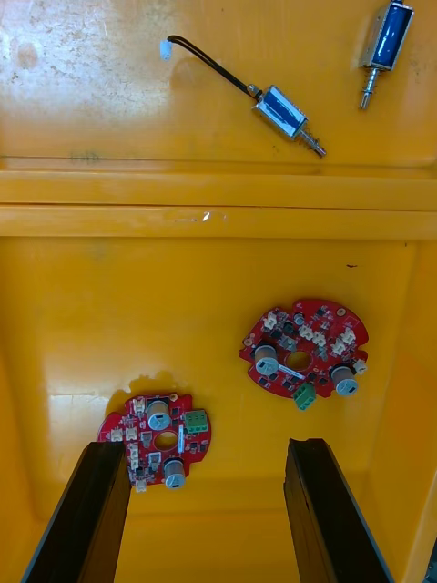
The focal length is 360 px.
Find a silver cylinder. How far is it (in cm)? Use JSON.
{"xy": [158, 415], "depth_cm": 26.2}
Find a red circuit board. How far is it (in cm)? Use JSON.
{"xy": [286, 337], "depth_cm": 25.9}
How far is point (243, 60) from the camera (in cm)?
20.9
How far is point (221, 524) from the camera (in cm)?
32.5
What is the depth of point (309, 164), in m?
0.230
